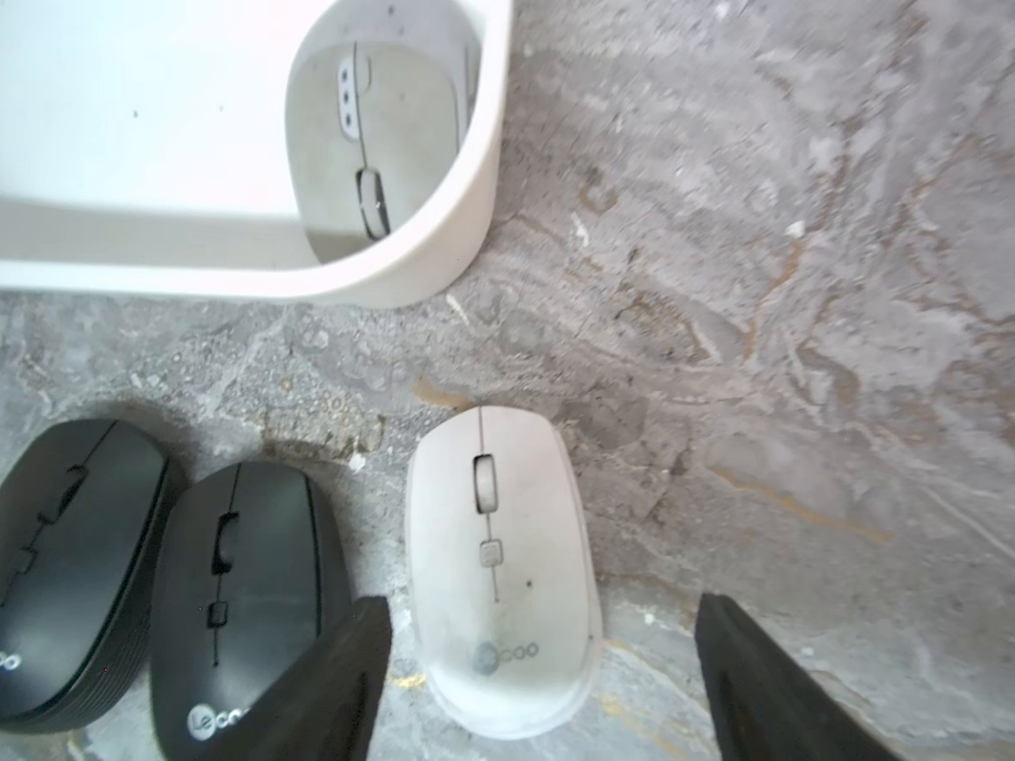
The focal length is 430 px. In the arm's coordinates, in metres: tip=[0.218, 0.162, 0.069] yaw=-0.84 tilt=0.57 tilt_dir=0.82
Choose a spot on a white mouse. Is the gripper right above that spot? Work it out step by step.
White mouse: pixel (505, 609)
Spot straight below the gripper: (571, 568)
Offset right in the image ≈ -0.019 m
Offset up in the image ≈ -0.011 m
Image right, in the arm's axes = (cos(yaw), sin(yaw)) = (cos(-0.84), sin(-0.84)) = (0.667, -0.745)
Image up, in the arm's axes = (-sin(yaw), cos(yaw)) = (0.745, 0.667)
Move = offset right × image right + offset up × image up = -0.019 × (0.667, -0.745) + (-0.011) × (0.745, 0.667) = (-0.021, 0.007) m
Target = tip + move = (0.218, 0.162) + (-0.021, 0.007) = (0.197, 0.169) m
Distance to move = √((-0.021)² + 0.007²) = 0.022 m
Lined up (within 0.02 m)? 0.022 ≥ 0.02, so no
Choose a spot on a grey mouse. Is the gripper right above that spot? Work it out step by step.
Grey mouse: pixel (61, 550)
Spot straight below the gripper: (571, 568)
Offset right in the image ≈ -0.163 m
Offset up in the image ≈ 0.001 m
Image right, in the arm's axes = (cos(yaw), sin(yaw)) = (cos(-0.84), sin(-0.84)) = (0.667, -0.745)
Image up, in the arm's axes = (-sin(yaw), cos(yaw)) = (0.745, 0.667)
Move = offset right × image right + offset up × image up = -0.163 × (0.667, -0.745) + 0.001 × (0.745, 0.667) = (-0.108, 0.122) m
Target = tip + move = (0.218, 0.162) + (-0.108, 0.122) = (0.110, 0.284) m
Distance to move = √((-0.108)² + 0.122²) = 0.163 m
Lined up (within 0.02 m)? 0.163 ≥ 0.02, so no
